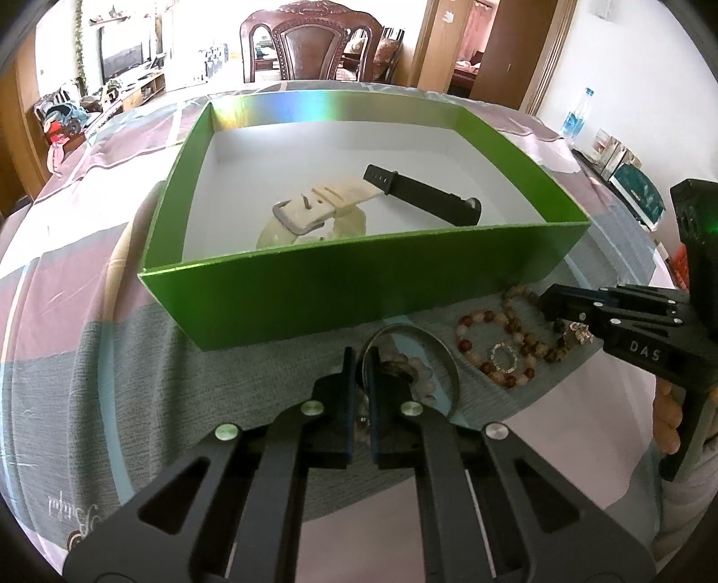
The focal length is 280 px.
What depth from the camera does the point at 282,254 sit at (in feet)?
0.304

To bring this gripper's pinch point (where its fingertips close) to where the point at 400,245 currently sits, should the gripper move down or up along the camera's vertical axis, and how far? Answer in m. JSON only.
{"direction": "up", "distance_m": 0.050}

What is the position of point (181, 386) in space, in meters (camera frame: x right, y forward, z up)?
(-0.097, 0.120, -0.055)

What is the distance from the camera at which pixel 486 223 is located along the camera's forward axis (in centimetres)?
23.9

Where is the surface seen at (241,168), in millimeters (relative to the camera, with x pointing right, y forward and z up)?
(-114, 234, 113)

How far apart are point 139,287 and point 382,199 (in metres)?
0.207

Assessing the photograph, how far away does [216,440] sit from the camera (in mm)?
61

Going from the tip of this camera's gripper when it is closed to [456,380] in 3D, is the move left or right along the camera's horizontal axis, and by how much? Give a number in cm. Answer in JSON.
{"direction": "right", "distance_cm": 5.7}

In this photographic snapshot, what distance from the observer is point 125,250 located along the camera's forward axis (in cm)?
14.7

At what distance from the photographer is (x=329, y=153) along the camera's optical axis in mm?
267

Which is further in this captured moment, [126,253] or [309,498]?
[126,253]

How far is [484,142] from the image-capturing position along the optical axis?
0.806ft

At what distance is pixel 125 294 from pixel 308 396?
0.479 ft

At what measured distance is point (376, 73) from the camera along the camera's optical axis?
6.404ft

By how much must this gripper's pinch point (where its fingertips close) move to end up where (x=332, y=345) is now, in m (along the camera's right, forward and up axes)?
(-0.015, 0.021, 0.001)

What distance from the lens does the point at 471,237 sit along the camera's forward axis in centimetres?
11.8

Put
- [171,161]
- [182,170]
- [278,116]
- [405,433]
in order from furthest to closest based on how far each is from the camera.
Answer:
1. [171,161]
2. [278,116]
3. [182,170]
4. [405,433]

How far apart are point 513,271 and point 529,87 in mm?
2940

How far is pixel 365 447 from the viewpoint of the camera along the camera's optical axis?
12.1 cm

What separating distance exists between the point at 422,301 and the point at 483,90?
3.471 m

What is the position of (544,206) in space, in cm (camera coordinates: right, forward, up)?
(16.3, 19.6, 6.9)

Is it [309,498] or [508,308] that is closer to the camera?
[309,498]

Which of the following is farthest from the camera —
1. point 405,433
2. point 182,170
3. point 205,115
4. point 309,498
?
point 205,115

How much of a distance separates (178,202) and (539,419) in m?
0.255

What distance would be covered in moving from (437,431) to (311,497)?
0.082 m

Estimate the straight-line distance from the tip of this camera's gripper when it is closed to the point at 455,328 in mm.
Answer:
73

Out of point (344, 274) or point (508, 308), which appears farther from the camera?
point (508, 308)
